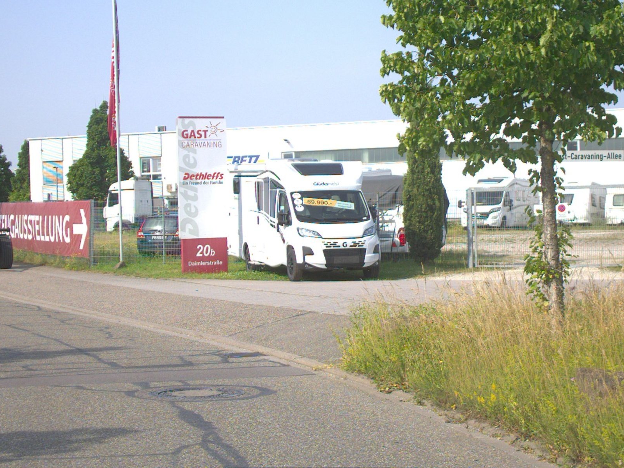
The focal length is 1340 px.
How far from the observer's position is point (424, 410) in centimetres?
1085

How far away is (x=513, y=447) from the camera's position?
9119 mm

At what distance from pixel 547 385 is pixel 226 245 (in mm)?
24584

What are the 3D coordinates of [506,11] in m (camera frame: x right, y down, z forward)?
(1.58, -1.81, 10.91)

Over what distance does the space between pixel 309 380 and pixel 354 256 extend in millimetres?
16739

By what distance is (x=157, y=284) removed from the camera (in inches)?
1205

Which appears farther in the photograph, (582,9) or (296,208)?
(296,208)

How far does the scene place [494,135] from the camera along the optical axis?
1179 centimetres

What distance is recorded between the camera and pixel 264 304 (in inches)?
911

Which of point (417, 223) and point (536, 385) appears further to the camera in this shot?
point (417, 223)

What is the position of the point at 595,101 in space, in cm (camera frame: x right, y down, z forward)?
(252, -117, 1187)

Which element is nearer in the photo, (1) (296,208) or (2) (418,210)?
(1) (296,208)

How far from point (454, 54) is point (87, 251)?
2965 centimetres

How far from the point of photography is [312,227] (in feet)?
98.4

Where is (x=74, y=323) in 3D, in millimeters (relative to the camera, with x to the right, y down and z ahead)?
(-3835, 1428, 21579)

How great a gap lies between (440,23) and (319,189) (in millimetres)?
19721

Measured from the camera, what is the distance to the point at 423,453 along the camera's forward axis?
882cm

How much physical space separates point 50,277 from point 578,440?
96.5ft

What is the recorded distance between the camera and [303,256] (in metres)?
30.2

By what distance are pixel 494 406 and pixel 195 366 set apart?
18.1 ft

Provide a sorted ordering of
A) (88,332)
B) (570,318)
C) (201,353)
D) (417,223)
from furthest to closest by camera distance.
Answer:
(417,223) > (88,332) > (201,353) > (570,318)

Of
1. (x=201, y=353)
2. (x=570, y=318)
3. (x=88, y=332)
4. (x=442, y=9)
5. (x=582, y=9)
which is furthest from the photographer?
(x=88, y=332)

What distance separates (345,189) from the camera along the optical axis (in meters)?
31.0
